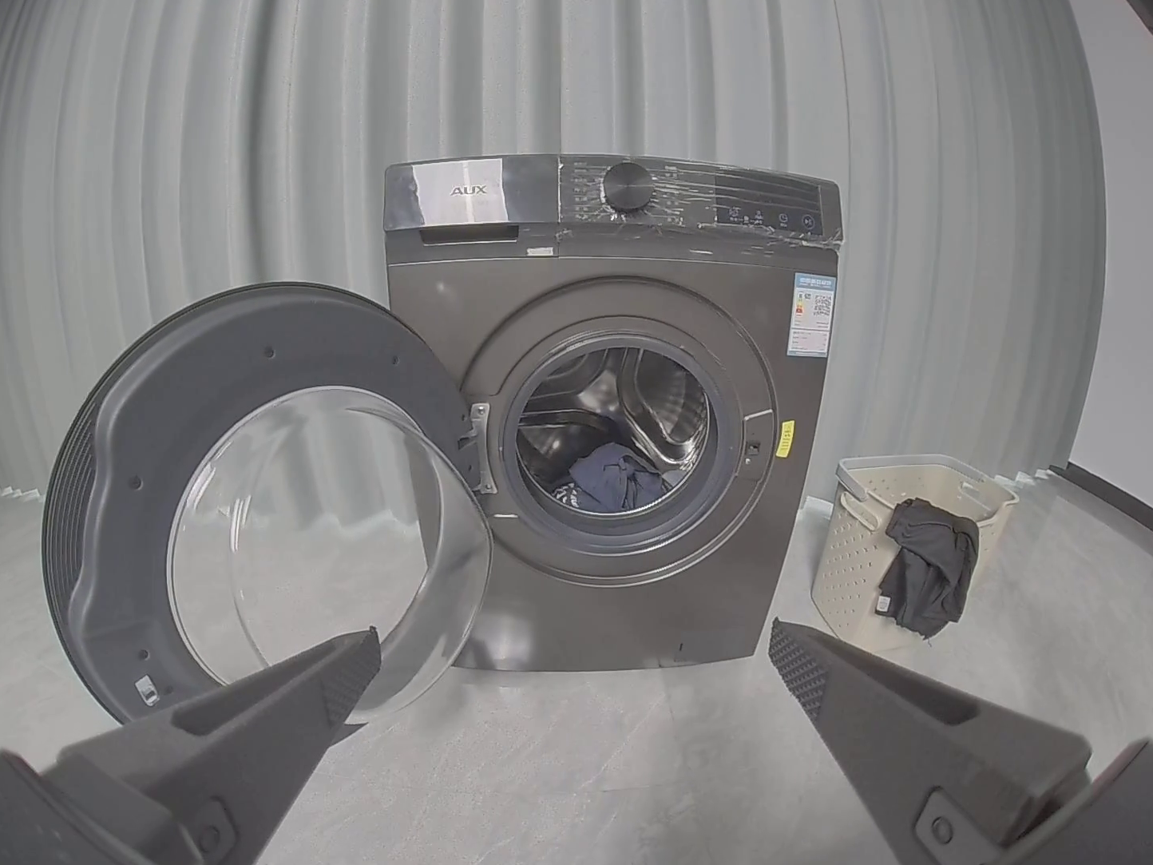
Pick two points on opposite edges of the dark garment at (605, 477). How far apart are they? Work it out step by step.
True size ≈ 17.2 cm
Edge pixels: (572, 478), (661, 476)
Size in the image = sqrt((661 - 572)^2 + (478 - 476)^2) = 89 px
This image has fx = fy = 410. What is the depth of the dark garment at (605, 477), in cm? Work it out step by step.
Distance from the camera = focal length * true size / size in the image = 410 * 17.2 / 89 = 79.2 cm
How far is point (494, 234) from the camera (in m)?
0.456
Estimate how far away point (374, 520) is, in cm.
38.8
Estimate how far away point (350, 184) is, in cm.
87.0
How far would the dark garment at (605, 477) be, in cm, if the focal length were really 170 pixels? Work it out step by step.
Distance from the camera = focal length * true size / size in the image = 170 * 17.2 / 89 = 32.9 cm
